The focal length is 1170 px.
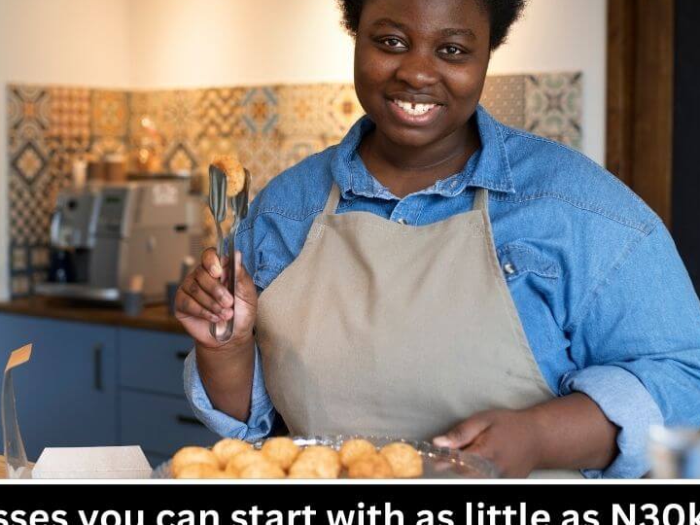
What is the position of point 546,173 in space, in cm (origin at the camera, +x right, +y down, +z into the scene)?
(28, -12, 165)

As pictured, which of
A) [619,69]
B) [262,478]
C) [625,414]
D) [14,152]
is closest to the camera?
[262,478]

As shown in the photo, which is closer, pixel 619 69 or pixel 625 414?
pixel 625 414

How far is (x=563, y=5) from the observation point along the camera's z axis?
3468 mm

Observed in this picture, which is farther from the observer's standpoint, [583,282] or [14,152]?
[14,152]

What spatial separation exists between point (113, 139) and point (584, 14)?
1.90 m

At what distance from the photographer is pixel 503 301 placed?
1575mm

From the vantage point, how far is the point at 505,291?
1579 millimetres

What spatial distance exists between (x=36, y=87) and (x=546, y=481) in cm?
346

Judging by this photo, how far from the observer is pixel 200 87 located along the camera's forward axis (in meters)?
4.33

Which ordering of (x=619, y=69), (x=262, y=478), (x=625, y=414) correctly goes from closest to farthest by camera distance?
(x=262, y=478) < (x=625, y=414) < (x=619, y=69)

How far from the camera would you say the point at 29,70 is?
4074 millimetres

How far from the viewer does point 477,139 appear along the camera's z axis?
173cm

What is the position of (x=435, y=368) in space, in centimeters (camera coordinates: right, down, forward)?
(11, 14, 156)

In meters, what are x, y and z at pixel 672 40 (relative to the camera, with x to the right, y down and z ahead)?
(0.90, -0.62, 3.31)

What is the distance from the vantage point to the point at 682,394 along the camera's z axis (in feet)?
5.03

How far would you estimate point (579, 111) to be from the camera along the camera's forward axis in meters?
3.46

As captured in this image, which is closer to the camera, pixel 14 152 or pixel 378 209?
pixel 378 209

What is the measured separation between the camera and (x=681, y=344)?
5.09 ft

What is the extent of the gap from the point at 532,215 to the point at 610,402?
28cm

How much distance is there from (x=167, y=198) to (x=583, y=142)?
144cm

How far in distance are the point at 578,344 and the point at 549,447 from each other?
8.3 inches

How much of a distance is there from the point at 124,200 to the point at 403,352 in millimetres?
2452
